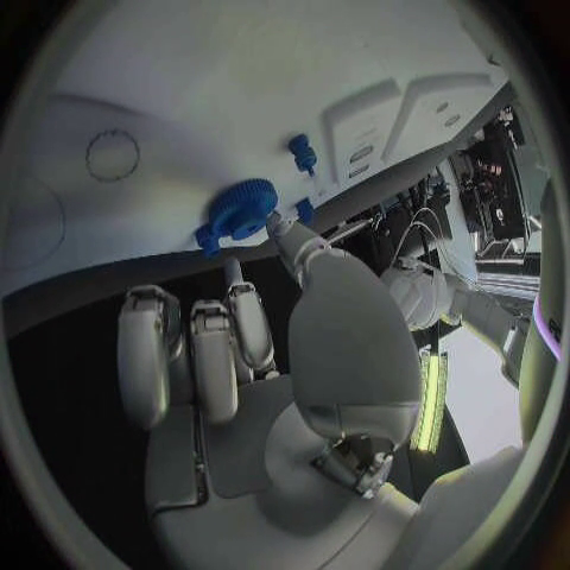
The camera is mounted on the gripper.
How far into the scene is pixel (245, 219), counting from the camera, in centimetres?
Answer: Approximately 12.9 centimetres
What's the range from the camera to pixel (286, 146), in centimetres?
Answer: Approximately 9.3 centimetres
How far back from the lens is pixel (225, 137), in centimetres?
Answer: Approximately 6.5 centimetres
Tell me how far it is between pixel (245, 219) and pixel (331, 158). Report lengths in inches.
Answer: Approximately 3.5 inches
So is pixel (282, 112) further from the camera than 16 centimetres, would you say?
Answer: No
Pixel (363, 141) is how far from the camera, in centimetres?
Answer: Approximately 10.5 centimetres
